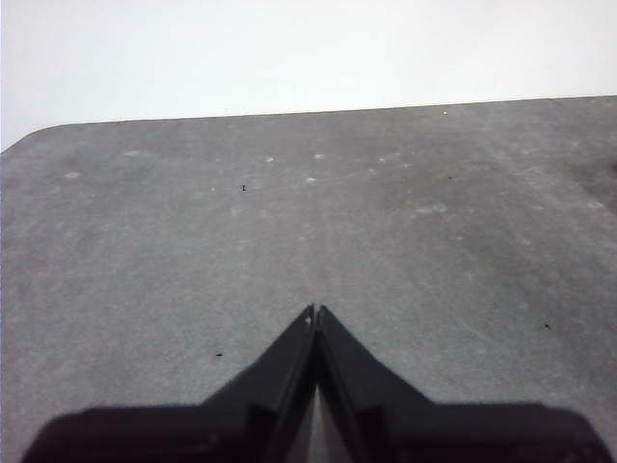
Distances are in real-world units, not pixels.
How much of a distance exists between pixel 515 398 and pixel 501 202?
0.247 meters

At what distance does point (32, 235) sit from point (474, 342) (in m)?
0.394

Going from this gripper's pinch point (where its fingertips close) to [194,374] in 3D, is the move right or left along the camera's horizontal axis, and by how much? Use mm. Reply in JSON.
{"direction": "left", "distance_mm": 74}

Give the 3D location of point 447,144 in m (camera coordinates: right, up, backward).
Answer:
(0.177, 0.118, -0.590)

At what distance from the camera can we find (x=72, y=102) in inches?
27.04

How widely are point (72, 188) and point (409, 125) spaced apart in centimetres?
45.6

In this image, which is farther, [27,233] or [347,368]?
[27,233]

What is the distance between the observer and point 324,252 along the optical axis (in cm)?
37.8

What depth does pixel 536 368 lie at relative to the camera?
265 mm

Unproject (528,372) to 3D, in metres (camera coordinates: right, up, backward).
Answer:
(0.127, -0.084, -0.263)

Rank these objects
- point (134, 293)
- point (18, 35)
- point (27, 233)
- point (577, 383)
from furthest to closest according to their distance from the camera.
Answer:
point (18, 35) > point (27, 233) > point (134, 293) > point (577, 383)

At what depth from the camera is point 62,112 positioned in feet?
2.272

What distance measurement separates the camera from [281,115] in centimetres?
71.8

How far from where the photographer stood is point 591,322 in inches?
11.70

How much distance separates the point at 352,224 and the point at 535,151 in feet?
0.972

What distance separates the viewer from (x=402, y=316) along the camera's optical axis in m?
0.306

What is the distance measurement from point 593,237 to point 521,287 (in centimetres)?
11.3

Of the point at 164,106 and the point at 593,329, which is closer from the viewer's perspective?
the point at 593,329

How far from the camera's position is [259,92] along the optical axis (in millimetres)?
704

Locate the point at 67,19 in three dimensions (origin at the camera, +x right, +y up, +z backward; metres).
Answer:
(-0.355, 0.303, -0.626)

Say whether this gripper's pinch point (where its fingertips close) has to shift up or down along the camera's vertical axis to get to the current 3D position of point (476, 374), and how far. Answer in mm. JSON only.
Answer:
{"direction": "down", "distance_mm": 58}

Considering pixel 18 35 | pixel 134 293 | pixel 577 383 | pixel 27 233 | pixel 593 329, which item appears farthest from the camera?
pixel 18 35

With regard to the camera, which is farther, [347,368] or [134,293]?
[134,293]

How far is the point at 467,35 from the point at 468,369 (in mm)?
592

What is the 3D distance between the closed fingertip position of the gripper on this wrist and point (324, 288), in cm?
20.3

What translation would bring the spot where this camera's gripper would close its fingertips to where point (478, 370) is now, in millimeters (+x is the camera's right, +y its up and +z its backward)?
(98, -57, -132)

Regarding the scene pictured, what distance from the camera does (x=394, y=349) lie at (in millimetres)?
281
